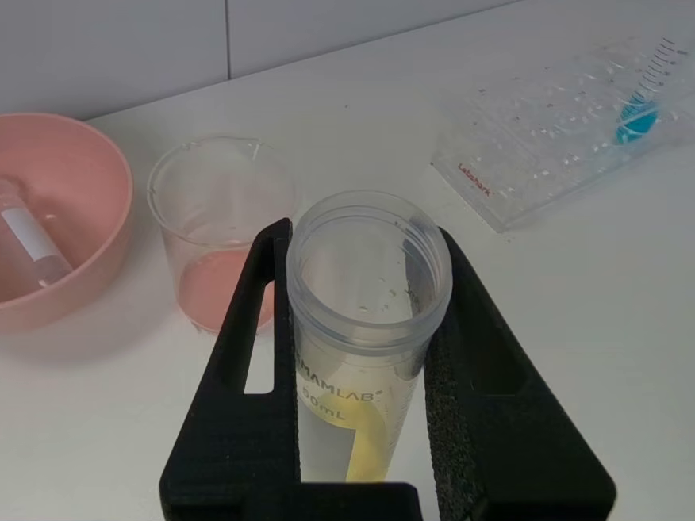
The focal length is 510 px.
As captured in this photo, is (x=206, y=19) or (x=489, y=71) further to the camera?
(x=489, y=71)

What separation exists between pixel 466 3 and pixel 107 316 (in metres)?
0.517

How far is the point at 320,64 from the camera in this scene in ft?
1.678

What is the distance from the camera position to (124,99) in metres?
0.431

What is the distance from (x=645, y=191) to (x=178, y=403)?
424 millimetres

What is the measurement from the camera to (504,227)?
1.373ft

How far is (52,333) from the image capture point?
1.047 ft

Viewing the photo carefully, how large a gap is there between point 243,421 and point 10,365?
304 mm

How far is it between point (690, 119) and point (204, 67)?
48.3 cm

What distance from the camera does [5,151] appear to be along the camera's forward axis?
323 millimetres

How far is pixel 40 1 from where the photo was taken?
1.093ft

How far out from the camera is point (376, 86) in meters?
0.504

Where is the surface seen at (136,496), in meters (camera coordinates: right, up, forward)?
(-0.117, -0.130, 0.273)

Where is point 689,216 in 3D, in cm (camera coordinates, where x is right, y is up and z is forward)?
(29.0, 3.8, 45.7)

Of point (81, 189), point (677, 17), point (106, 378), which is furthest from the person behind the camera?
point (677, 17)

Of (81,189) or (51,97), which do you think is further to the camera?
(51,97)

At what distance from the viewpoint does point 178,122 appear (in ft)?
1.433

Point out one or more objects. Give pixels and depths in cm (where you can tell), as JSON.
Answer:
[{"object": "tube", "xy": [359, 353], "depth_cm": 9.6}, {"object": "white band", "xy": [25, 234]}]
